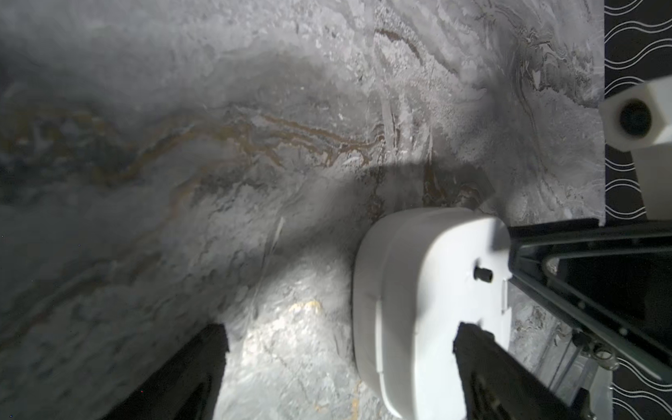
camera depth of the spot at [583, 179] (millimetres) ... 377
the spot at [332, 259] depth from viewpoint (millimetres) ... 128
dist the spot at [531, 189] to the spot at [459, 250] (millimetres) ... 204
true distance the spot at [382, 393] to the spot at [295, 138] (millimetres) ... 113
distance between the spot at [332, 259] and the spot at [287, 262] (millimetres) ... 23
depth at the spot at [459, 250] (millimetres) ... 121
